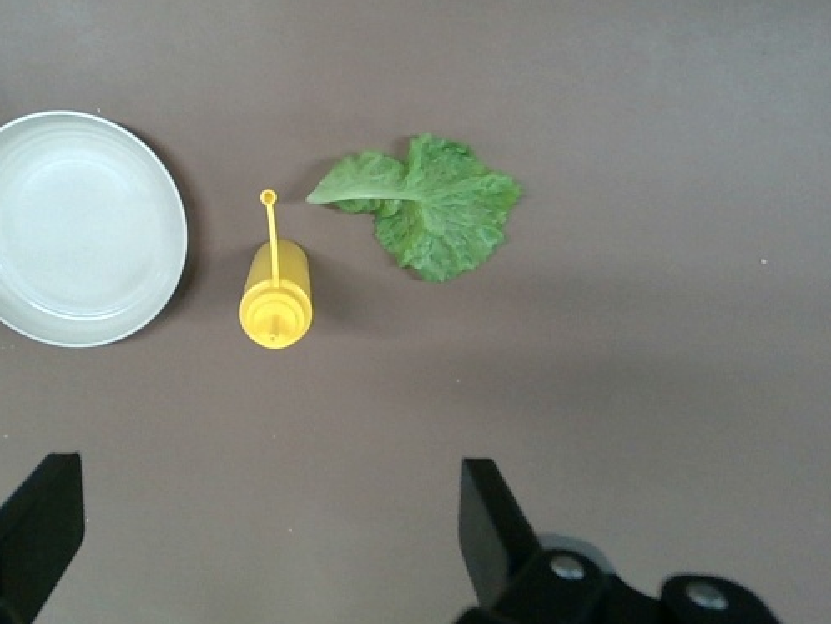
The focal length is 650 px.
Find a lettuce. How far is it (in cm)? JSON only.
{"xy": [433, 204], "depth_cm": 52.9}
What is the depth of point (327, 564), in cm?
61.6
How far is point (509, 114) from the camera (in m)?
0.535
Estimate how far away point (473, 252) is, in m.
0.547
